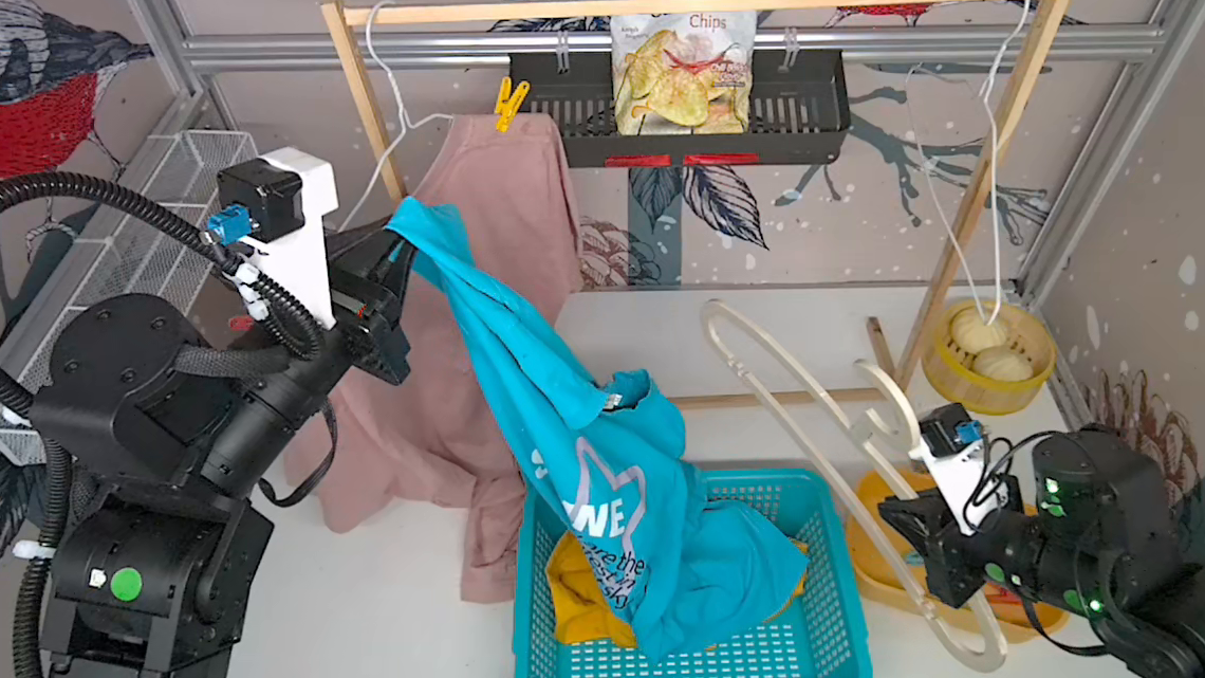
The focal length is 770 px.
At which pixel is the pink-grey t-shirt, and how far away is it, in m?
(444, 443), 0.911 m
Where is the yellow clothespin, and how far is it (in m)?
(510, 99), 0.782 m
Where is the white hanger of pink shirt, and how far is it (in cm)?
(370, 10), 61.0 cm
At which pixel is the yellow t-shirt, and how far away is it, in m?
(586, 612), 0.857 m
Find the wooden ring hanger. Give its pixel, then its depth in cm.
(887, 425), 60.9 cm
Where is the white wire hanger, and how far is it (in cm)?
(915, 69), 102.1 cm
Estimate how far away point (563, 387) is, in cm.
60.5
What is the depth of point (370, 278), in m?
0.450
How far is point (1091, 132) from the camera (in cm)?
106.3
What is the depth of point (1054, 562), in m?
0.528
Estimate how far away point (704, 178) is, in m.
1.153
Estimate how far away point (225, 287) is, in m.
1.088
